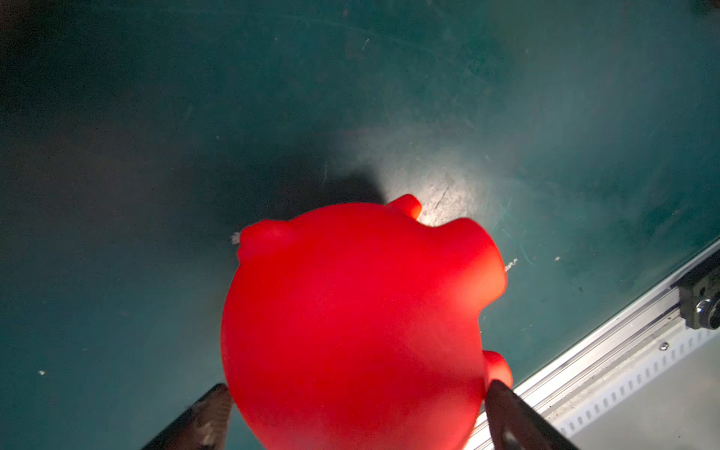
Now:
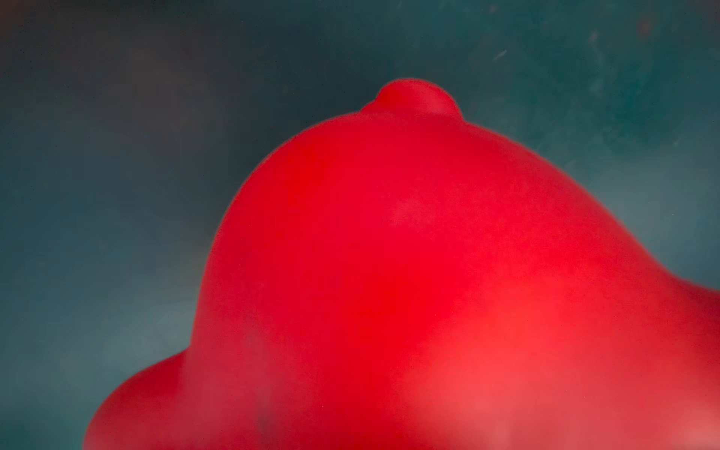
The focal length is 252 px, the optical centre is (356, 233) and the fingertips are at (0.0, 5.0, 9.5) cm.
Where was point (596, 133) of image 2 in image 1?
[464, 68]
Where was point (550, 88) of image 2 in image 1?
[414, 50]
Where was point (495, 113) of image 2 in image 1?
[382, 85]
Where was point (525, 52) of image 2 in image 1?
[383, 32]
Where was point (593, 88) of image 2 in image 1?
[446, 36]
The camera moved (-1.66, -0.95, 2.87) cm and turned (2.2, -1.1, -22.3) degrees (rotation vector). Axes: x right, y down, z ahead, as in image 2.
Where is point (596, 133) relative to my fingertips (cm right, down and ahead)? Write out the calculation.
Same point in image 1: (464, 68)
Lens distortion: small
With the camera's turn undone = (464, 68) rotated by (-2.2, 1.1, 22.3) degrees = (520, 133)
Shift in x = 520 − 596 = -76 px
Pixels from centre = 520 − 356 = 164 px
Depth = (focal length × move right − pixels from centre × move ahead) ÷ shift = (252 × (-1.66) − 164 × 2.87) ÷ (-76) = (-418.32 − 470.68) ÷ (-76) = -889 ÷ (-76) = 11.7 cm
Right of the camera ≈ 11.2 cm
Down from the camera ≈ -4.4 cm
Offset = (right, down, depth) − fingertips = (11.2, -4.4, 11.7) − (0.0, 5.0, 9.5) = (11.2, -9.4, 2.2) cm
Would closing now pinch that exact spot? no
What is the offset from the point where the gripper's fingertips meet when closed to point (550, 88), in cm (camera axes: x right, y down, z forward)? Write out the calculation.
Same point in image 1: (414, 50)
Lens distortion: small, but non-square pixels can throw off triangulation
Estimated depth ≈ 10.3 cm
Right of the camera ≈ 7.9 cm
Down from the camera ≈ -5.6 cm
Offset = (right, down, depth) − fingertips = (7.9, -5.6, 10.3) − (0.0, 5.0, 9.5) = (7.9, -10.6, 0.8) cm
Would closing now pinch that exact spot? no
